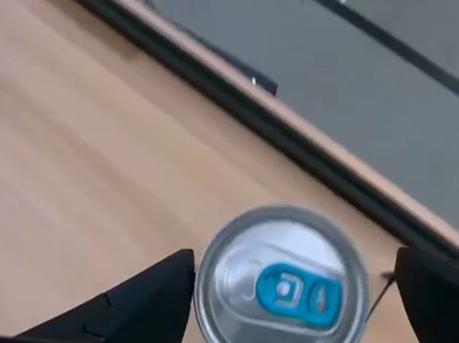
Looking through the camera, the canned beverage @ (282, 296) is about 104mm away.
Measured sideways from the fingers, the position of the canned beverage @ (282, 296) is 6mm to the left.
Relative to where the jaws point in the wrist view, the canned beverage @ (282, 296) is 7mm down.
